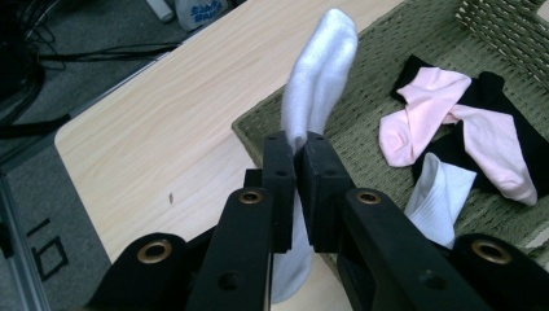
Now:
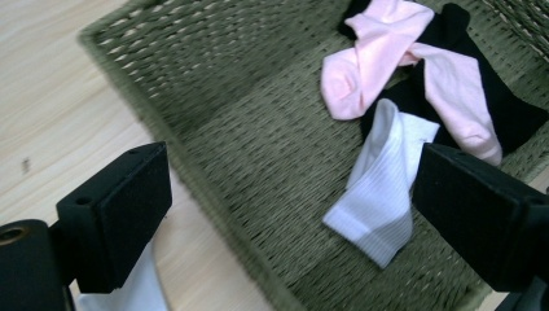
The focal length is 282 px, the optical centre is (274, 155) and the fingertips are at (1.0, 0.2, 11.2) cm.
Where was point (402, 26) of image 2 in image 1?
[443, 92]
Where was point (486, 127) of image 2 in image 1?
[520, 174]
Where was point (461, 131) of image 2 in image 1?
[497, 177]
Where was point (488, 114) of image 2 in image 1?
[524, 162]
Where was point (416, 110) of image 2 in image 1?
[457, 160]
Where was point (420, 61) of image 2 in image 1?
[459, 121]
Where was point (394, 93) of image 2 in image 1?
[438, 146]
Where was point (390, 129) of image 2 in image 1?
[435, 177]
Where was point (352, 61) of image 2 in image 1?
[404, 121]
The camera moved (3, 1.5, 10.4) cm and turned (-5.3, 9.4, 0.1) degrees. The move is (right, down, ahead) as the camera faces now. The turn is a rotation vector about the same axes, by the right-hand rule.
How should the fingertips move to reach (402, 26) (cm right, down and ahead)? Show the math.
Same point in image 1: (443, 92)
Lens distortion: small
Without the rotation = (443, 92) rotated by (5.3, -9.4, -0.1) degrees = (388, 70)
Shift in y = 70 − 26 = 44 px
Pixels from centre = 70 − 155 = -85 px
Depth = (focal length × move down − pixels from centre × move ahead) / shift = (282 × 1.5 − (-85) × 10.4) / 44 = (423 − (-884)) / 44 = 1307 / 44 = 29.7 cm
Right of the camera ≈ 13.6 cm
Down from the camera ≈ -13.8 cm
Offset = (right, down, depth) − fingertips = (13.6, -13.8, 29.7) − (1.0, 0.2, 11.2) = (12.6, -14.0, 18.5) cm
Would closing now pinch that exact spot? no
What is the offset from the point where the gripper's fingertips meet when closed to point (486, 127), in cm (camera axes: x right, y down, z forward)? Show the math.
Same point in image 1: (520, 174)
Lens distortion: small
Without the rotation = (520, 174) rotated by (5.3, -9.4, -0.1) degrees = (448, 147)
Shift in x = 448 − 486 = -38 px
Pixels from centre = 448 − 274 = 174 px
Depth = (focal length × move right − pixels from centre × move ahead) / shift = (282 × 3 − 174 × 10.4) / (-38) = (846 − 1809.6) / (-38) = -963.6 / (-38) = 25.4 cm
Right of the camera ≈ 19.3 cm
Down from the camera ≈ -2.6 cm
Offset = (right, down, depth) − fingertips = (19.3, -2.6, 25.4) − (1.0, 0.2, 11.2) = (18.3, -2.8, 14.2) cm
Would closing now pinch that exact spot? no
